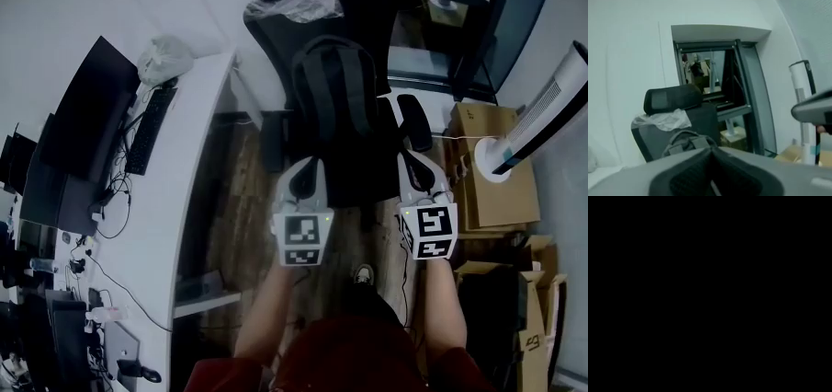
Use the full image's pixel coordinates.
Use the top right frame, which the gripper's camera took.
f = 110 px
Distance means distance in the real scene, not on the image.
1. Measure the point at (692, 7) to the point at (698, 143), straight line.
1.281 m.
2. Kindly provide the distance between the point at (790, 148) and the point at (616, 96).
1.892 m.
3. What's the z-distance of the point at (772, 138) from the camera?
1.629 m.
4. Can you tell me which is farther away, the point at (735, 46) or the point at (698, 143)?
The point at (735, 46).
5. Could you figure out which of the point at (616, 96) and the point at (790, 148) is farther away?
The point at (790, 148).
6. Let me check the distance from the point at (738, 132) to the point at (772, 138).
0.672 m.
7. depth of the point at (738, 132)
2.117 m.
8. What distance is the point at (692, 7) from the camera at?
0.976 m.
